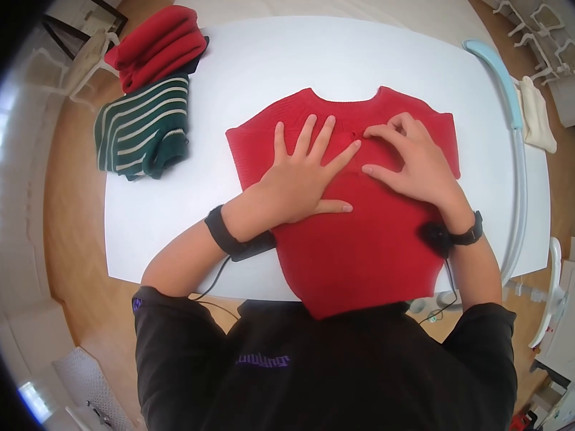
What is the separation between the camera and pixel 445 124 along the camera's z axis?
0.297 metres

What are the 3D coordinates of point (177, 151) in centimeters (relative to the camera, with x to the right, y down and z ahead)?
(-18.7, -10.7, 32.7)

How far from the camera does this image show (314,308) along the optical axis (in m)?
0.331

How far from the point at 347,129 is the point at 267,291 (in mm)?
545

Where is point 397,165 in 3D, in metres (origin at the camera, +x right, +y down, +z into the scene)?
(0.175, -0.081, 0.317)

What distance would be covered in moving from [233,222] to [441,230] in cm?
30.1

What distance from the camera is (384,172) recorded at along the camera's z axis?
30.1cm

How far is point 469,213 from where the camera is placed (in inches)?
9.48

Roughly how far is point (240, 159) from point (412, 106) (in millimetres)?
312

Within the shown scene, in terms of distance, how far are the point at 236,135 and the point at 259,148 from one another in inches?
1.82

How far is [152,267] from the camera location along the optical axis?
30.3 cm

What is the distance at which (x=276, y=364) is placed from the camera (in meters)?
0.219

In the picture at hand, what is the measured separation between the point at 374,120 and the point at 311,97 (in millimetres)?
113

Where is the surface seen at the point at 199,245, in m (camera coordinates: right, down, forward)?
(-0.129, 0.042, 0.303)

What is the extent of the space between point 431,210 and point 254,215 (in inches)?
11.51

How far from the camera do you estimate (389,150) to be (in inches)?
12.55

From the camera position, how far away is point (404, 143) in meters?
0.274

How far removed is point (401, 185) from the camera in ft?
0.931
